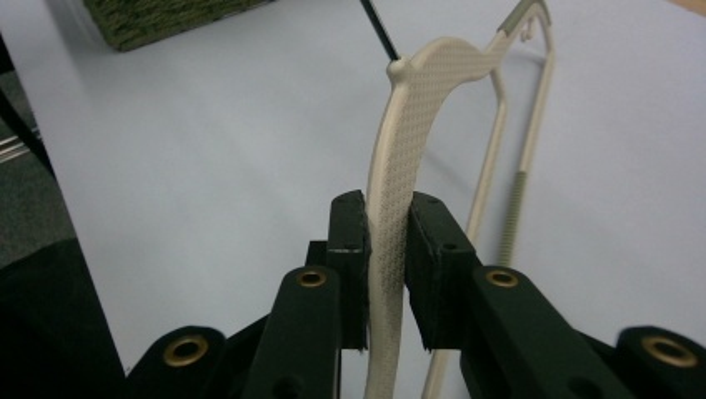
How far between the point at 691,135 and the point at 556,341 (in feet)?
0.890

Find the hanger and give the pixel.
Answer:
[433,68]

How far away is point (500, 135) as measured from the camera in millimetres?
234

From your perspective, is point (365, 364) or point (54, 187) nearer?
point (365, 364)

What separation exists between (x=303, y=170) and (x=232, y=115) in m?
0.070

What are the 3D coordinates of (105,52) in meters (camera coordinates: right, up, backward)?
(-0.195, 0.116, -0.284)

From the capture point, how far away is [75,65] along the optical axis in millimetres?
274

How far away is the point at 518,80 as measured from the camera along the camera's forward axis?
10.42 inches

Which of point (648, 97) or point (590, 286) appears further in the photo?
point (648, 97)

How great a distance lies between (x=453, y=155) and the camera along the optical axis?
224 mm

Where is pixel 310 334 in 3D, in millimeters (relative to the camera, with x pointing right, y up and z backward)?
(-6, -21, -56)

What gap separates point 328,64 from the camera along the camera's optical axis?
0.275 metres

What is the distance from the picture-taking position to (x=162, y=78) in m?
0.265

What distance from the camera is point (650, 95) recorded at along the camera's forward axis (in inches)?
10.08

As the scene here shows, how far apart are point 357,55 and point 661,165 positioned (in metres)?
0.216

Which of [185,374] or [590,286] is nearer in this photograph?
[185,374]

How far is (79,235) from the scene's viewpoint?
0.193 metres

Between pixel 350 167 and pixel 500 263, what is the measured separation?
99mm
